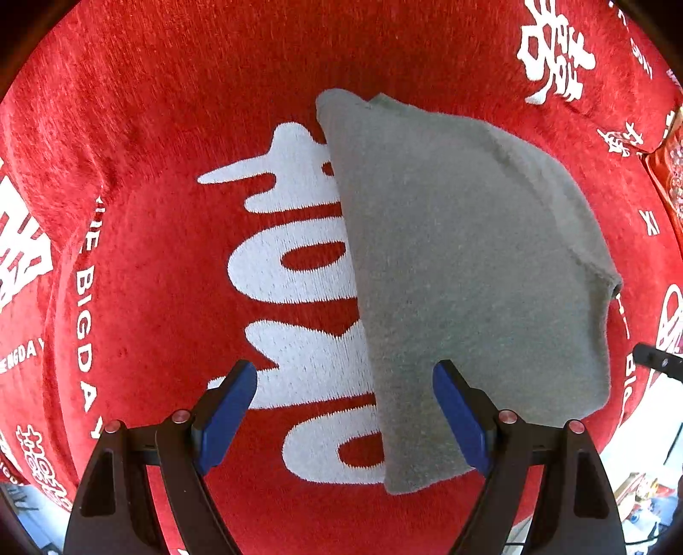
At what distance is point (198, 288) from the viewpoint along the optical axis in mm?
206

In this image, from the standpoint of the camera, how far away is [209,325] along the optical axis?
7.84 inches

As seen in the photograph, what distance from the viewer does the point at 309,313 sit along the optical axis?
20.4cm

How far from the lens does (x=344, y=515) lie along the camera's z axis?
0.159 meters

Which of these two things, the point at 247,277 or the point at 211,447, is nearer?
the point at 211,447

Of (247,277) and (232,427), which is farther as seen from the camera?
(247,277)

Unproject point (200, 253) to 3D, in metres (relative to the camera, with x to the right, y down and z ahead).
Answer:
(-0.129, -0.033, 0.212)

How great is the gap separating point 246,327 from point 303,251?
7.7 centimetres

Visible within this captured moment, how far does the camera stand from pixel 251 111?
23.2 centimetres

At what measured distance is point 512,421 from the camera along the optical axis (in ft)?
0.220

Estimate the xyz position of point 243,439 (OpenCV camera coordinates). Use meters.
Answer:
(-0.078, 0.118, 0.172)

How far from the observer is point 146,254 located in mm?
212

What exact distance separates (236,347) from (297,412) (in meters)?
0.070

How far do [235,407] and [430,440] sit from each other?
0.370ft

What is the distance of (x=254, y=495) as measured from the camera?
0.160 m

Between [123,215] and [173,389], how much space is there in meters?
0.209
